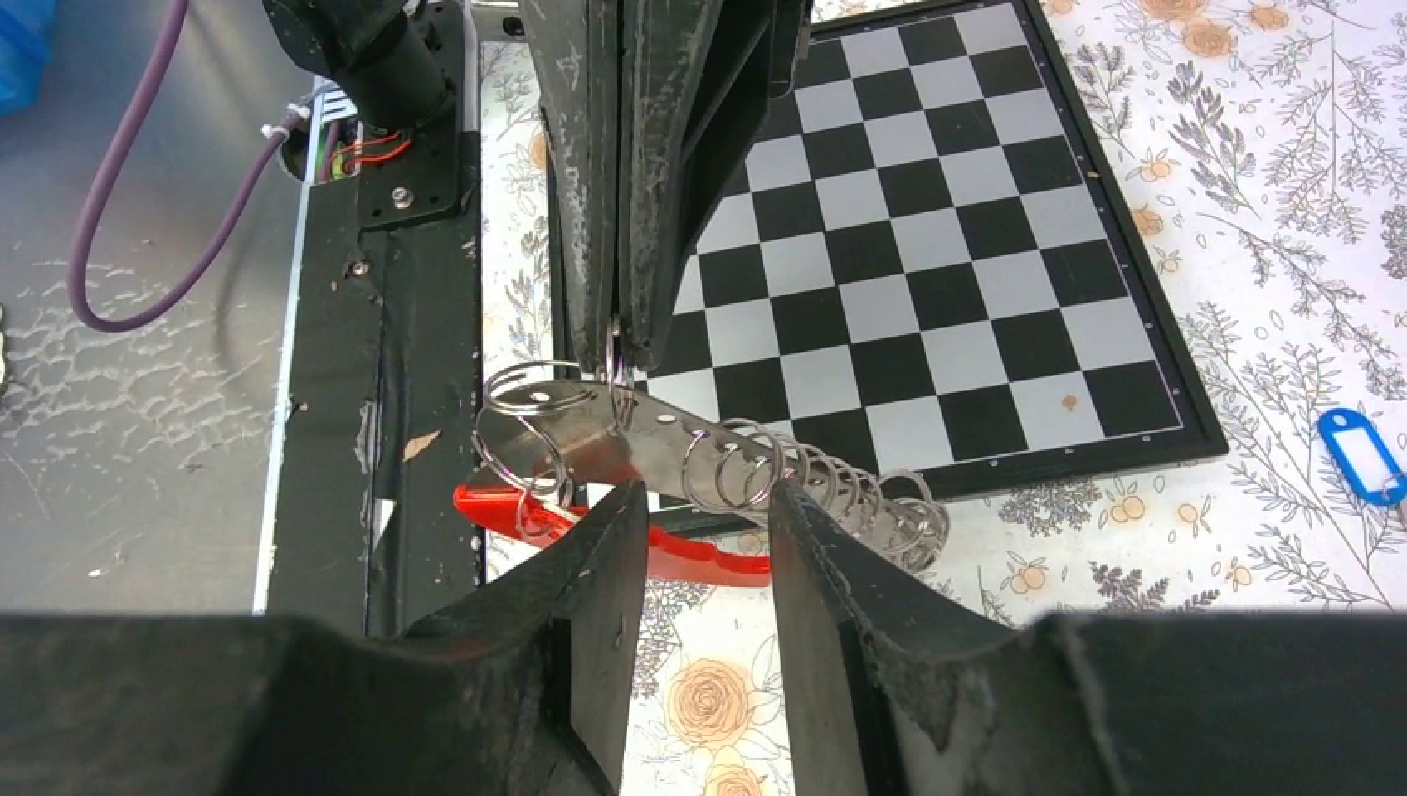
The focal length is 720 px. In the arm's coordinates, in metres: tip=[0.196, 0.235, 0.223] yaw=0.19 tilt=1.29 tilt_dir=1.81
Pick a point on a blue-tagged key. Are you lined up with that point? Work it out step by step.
Blue-tagged key: at (1361, 451)
Where the gripper would land if lowered vertically: (716, 512)
Offset right in the image ≈ 0.277 m
Offset up in the image ≈ 0.070 m
Image right, in the arm's axes = (cos(yaw), sin(yaw)) = (cos(0.19), sin(0.19)) = (0.982, 0.189)
Image up, in the arm's axes = (-sin(yaw), cos(yaw)) = (-0.189, 0.982)
Move = offset right * image right + offset up * image up = 0.277 * (0.982, 0.189) + 0.070 * (-0.189, 0.982) = (0.259, 0.121) m
Target = tip + move = (0.196, 0.235) + (0.259, 0.121) = (0.455, 0.356) m
Length of the move = sqrt(0.259^2 + 0.121^2) = 0.286 m
Lined up (within 0.02 m)? 0.286 >= 0.02, so no
